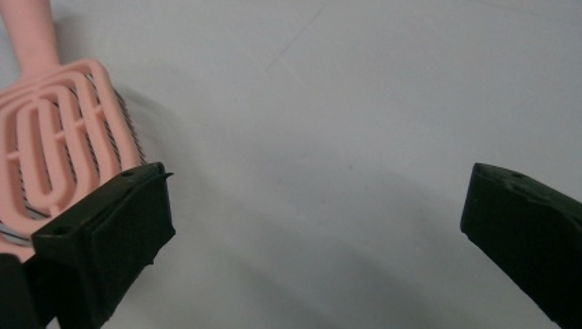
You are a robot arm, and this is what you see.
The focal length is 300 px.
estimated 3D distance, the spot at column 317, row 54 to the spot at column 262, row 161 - 0.087 m
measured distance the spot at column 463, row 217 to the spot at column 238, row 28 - 0.189 m
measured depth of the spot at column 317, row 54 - 0.193 m
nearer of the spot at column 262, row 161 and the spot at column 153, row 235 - The spot at column 153, row 235
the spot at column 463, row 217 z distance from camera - 0.089 m
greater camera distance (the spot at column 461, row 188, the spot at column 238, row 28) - The spot at column 238, row 28
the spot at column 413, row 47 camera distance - 0.192 m
